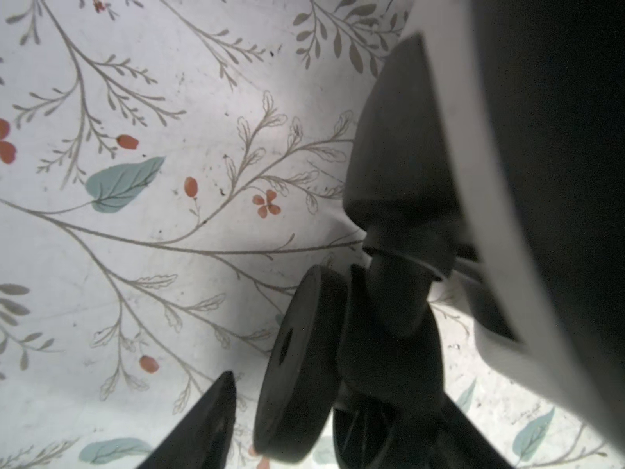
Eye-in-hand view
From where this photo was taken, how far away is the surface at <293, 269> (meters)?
About 0.121 meters
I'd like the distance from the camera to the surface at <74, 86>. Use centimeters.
About 11.3 centimeters
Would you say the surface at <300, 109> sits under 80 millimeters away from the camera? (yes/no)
No
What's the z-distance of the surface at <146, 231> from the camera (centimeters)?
About 11.5 centimeters
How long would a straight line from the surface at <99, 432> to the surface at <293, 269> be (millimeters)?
About 99 millimeters
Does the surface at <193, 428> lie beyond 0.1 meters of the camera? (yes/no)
No
